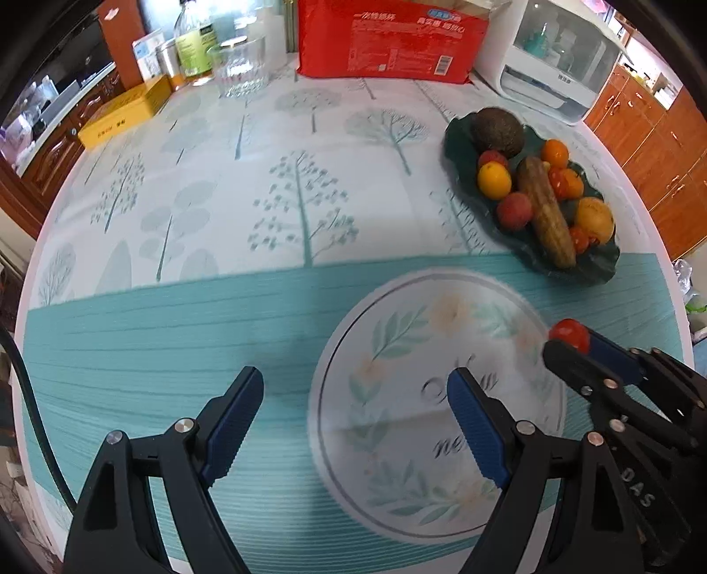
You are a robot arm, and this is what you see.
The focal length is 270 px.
- Estimate how far from the lens the point at 319,123 is.
- approximately 254 millimeters
- What distance separates the point at 319,123 from the point at 343,90?
- approximately 99 millimeters
- Estimate depth: the point at 342,131.
- approximately 249 millimeters
